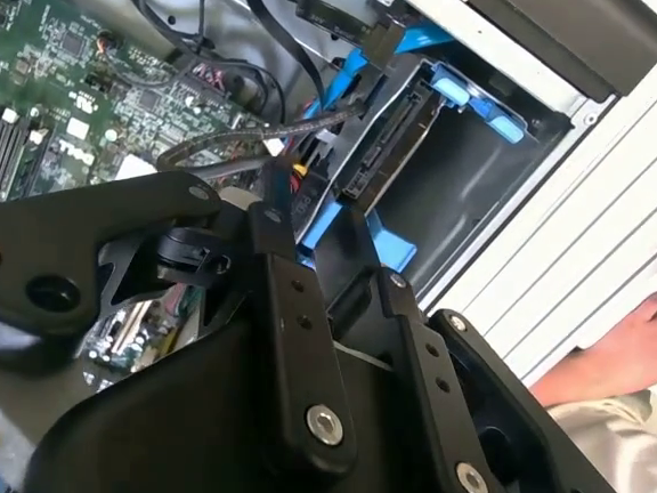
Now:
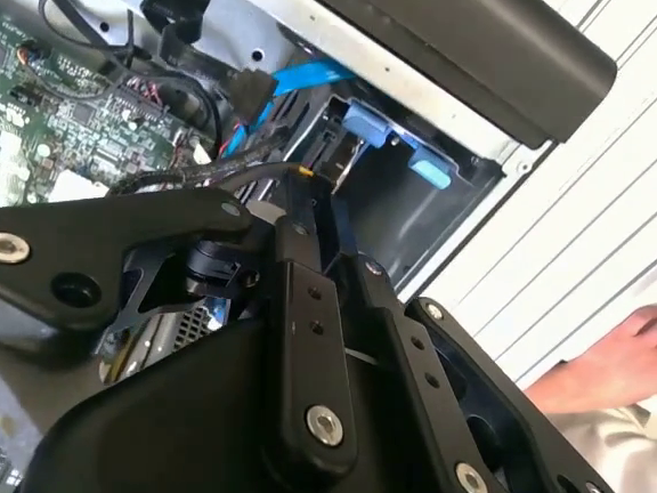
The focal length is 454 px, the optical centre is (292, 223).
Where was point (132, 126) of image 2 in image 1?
[197, 111]
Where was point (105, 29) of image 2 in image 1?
[172, 22]
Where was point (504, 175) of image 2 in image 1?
[573, 126]
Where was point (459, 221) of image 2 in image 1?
[528, 173]
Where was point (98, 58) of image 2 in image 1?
[168, 47]
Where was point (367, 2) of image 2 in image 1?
out of view
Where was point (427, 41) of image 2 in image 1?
[515, 7]
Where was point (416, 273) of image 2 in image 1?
[489, 221]
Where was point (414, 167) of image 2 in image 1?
[491, 123]
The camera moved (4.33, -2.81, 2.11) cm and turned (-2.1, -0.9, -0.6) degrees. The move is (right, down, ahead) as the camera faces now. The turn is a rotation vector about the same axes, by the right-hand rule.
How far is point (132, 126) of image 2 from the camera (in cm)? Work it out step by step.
In image 1: (197, 111)
Lens distortion: small
Corrected for the turn = (197, 111) rotated by (2.1, 0.9, 0.6) degrees = (205, 93)
Disparity in x = 205 − 132 = 73 px
Pixels from centre = 205 − 292 = -87 px
Depth = (focal length × move right − pixels from centre × move ahead) / disparity = (454 × 4.33 − (-87) × 2.11) / 73 = (1965.82 − (-183.57)) / 73 = 2149.39 / 73 = 29.4 cm
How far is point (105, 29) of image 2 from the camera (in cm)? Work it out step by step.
In image 1: (172, 22)
Lens distortion: small
Corrected for the turn = (172, 22) rotated by (2.1, 0.9, 0.6) degrees = (180, 1)
Disparity in x = 180 − 105 = 75 px
Pixels from centre = 180 − 292 = -112 px
Depth = (focal length × move right − pixels from centre × move ahead) / disparity = (454 × 4.33 − (-112) × 2.11) / 75 = (1965.82 − (-236.32)) / 75 = 2202.14 / 75 = 29.4 cm
